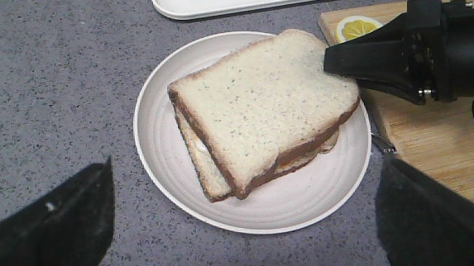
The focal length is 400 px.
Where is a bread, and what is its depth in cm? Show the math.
Position in the image: (264, 108)
Edges: (203, 143), (326, 74)
Span in the image = sqrt((326 - 203)**2 + (143 - 74)**2) = 141 px
Real span ~ 11.8 cm
Depth = focal length * real span / span in the image = 400 * 11.8 / 141 = 33.5 cm
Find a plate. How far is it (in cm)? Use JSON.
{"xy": [295, 201], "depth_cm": 32.0}
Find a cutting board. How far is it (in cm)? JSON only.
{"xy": [435, 135], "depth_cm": 35.8}
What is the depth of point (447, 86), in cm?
27.0
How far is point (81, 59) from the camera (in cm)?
39.2
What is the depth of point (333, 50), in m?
0.325
